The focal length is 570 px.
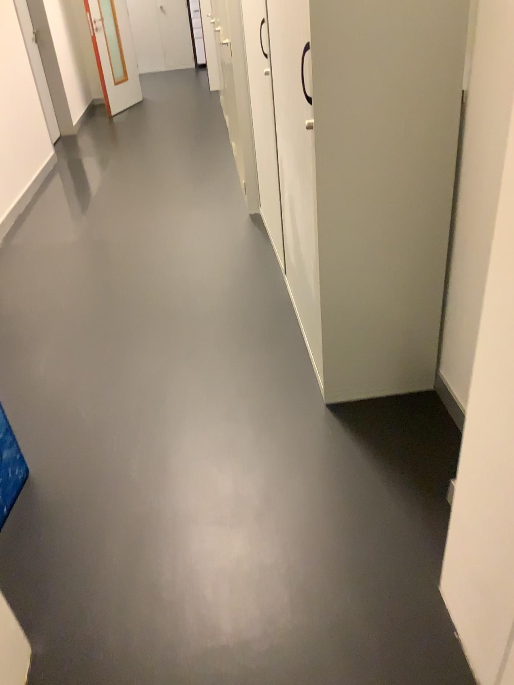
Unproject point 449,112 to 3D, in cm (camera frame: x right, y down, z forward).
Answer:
(53, -61, 157)

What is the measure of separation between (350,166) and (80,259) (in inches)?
84.1

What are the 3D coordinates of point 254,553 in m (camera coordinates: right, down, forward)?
(0.00, 0.59, 1.54)

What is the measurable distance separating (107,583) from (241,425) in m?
0.68

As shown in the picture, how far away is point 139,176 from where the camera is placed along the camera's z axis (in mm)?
4590

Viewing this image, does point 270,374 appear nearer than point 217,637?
No

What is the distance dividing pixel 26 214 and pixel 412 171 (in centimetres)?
321

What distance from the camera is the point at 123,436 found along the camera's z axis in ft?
6.53

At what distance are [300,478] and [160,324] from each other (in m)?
1.14

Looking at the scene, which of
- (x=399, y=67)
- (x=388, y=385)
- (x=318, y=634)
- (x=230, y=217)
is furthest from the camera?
(x=230, y=217)

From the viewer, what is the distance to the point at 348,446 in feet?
6.07

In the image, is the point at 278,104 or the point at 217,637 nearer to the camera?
the point at 217,637

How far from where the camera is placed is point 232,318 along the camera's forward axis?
2586 millimetres

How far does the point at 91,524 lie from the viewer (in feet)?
5.48

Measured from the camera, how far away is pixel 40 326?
106 inches

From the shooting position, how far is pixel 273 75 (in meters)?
2.17

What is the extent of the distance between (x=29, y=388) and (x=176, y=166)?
2957mm

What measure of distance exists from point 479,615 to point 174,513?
2.88ft

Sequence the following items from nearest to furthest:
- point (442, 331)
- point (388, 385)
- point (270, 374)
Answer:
point (442, 331), point (388, 385), point (270, 374)

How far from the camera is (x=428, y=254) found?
1.79 meters

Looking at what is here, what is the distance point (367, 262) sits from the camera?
1778mm

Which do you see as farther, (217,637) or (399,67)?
(399,67)

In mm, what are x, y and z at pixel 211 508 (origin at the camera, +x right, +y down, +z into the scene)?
(-131, 512, 1684)
